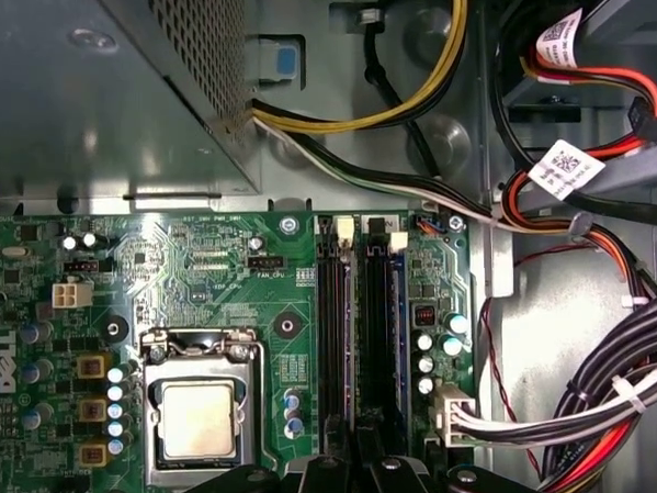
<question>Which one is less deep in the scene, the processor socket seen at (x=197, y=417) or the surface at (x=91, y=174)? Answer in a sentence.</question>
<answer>The surface at (x=91, y=174) sits closer.</answer>
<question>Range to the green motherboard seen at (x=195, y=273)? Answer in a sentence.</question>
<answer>That's 18.8 centimeters.</answer>
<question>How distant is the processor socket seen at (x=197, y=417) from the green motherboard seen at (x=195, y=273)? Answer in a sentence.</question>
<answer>My estimate is 6.1 centimeters.</answer>
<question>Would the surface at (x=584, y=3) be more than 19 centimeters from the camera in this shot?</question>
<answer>no</answer>
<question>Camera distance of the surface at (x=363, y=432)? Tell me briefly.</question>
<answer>About 13.0 centimeters.</answer>
